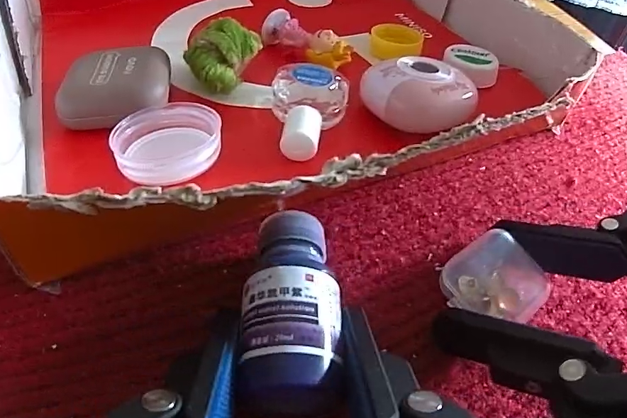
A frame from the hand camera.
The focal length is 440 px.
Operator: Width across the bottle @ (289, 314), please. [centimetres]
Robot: ~2.7 centimetres
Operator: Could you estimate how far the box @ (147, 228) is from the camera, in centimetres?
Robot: ~12.1 centimetres
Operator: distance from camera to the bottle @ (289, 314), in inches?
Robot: ~4.1 inches
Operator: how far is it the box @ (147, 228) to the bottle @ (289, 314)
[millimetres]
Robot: ~49 millimetres
